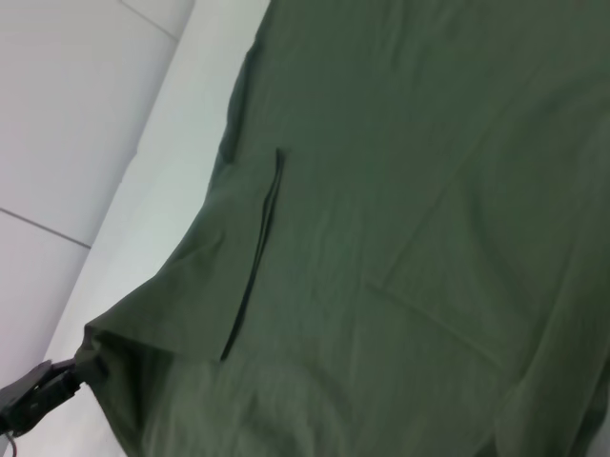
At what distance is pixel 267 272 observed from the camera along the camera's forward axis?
1.413 feet

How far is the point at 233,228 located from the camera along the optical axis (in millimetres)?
498

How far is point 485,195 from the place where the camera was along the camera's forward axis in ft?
0.961

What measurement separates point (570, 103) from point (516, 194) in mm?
49

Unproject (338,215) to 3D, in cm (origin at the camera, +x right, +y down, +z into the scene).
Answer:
(1.9, -1.1, 38.8)

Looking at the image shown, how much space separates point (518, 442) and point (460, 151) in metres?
0.156

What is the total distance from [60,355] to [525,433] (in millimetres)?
684

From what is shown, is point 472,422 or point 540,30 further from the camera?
point 540,30

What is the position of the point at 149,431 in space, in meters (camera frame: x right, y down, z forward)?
(-0.131, 0.163, 0.472)

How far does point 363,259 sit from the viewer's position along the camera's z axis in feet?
1.143

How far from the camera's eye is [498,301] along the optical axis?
26.3 cm

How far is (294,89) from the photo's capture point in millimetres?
533

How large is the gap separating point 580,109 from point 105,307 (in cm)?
59.3

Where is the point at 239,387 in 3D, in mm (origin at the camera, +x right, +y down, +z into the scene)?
(-49, 108, 402)

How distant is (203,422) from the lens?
1.370 ft

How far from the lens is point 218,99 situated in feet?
2.297

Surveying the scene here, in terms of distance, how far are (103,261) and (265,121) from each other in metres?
0.376

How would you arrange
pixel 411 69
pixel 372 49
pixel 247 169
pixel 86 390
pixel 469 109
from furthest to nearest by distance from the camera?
pixel 86 390 → pixel 247 169 → pixel 372 49 → pixel 411 69 → pixel 469 109

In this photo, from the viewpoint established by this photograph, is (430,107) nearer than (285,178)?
Yes

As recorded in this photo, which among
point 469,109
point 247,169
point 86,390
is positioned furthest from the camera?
point 86,390

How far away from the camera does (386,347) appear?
0.307 meters

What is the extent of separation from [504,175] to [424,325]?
85mm

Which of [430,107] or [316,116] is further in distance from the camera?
[316,116]
